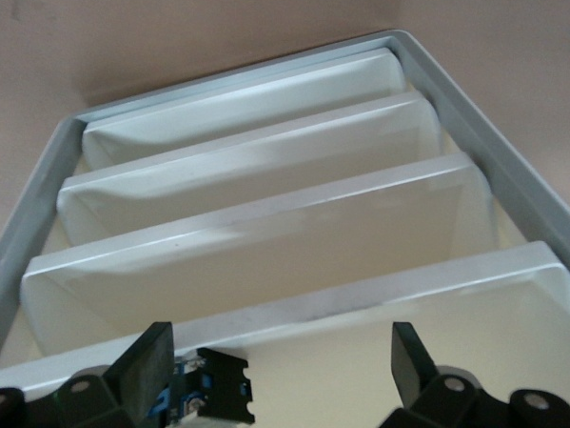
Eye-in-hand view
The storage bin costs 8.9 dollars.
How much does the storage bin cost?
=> 8.9 dollars
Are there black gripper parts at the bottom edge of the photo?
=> Yes, there are
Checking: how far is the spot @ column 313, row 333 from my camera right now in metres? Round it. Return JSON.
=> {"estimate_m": 0.16}
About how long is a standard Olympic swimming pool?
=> A standard Olympic swimming pool is 50 metres long.
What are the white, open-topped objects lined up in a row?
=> White plastic bins
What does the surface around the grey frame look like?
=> It is a plain, brownish surface.
